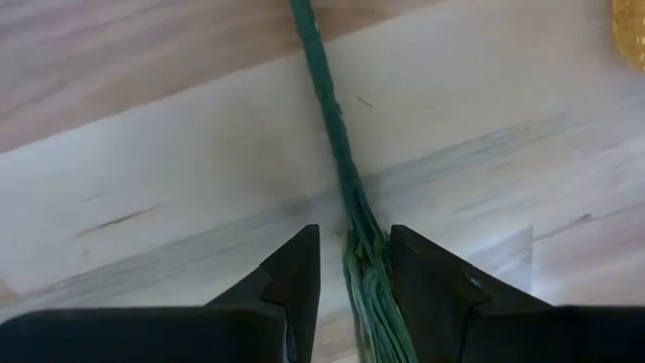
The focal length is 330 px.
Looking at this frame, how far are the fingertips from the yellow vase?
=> 4 inches from the fingertips.
